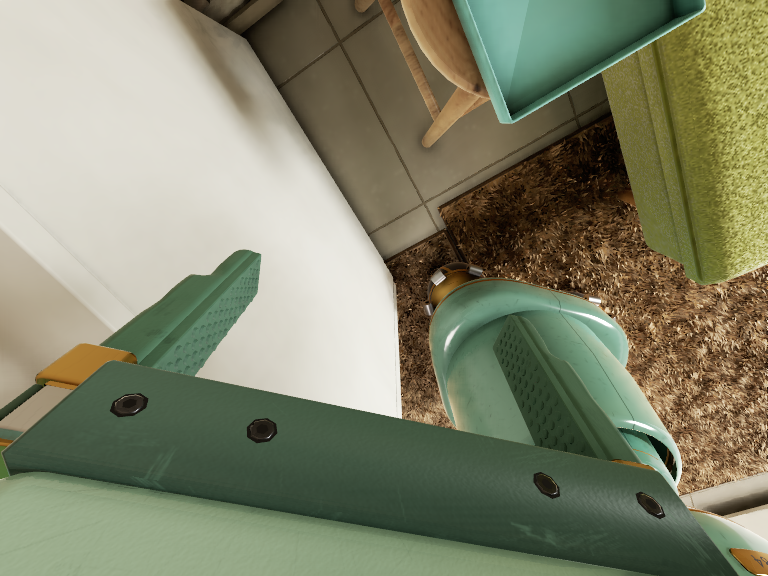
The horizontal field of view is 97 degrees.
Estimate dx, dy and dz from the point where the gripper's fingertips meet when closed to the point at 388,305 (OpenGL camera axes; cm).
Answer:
(1.0, -3.3, -62.8)

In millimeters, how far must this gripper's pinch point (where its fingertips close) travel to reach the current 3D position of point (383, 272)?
744

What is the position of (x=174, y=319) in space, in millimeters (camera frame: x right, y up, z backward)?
(-56, -8, -91)

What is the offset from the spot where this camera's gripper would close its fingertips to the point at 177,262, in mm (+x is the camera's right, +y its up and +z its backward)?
(-158, 27, -108)

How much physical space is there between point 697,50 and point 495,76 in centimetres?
29.6

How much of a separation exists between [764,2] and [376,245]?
0.758 m

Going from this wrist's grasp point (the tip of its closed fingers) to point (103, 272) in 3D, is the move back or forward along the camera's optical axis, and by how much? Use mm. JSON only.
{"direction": "forward", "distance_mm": 51}

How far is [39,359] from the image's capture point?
0.201m

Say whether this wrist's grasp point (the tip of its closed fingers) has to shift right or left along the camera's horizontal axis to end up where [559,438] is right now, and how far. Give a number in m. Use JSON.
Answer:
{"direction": "right", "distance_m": 0.053}

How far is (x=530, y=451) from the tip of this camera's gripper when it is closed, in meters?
0.094

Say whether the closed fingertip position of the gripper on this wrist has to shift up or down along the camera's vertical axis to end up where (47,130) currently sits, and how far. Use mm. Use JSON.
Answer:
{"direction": "up", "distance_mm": 106}

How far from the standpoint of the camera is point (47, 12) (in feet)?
0.851

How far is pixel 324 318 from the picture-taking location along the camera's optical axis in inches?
17.57

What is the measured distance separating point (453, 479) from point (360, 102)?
87.7 cm

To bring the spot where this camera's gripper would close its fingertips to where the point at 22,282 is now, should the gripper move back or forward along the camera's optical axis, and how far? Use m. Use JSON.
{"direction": "forward", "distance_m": 0.026}

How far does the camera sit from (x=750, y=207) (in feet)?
1.723

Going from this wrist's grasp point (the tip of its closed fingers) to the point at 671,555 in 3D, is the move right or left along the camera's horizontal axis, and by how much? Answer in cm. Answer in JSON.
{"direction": "right", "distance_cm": 4.6}

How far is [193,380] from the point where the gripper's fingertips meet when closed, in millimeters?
99

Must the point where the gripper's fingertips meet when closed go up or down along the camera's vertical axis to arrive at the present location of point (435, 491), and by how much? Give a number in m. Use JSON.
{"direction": "down", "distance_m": 0.025}

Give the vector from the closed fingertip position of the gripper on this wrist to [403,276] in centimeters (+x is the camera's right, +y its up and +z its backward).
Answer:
(5.6, 4.0, -83.0)
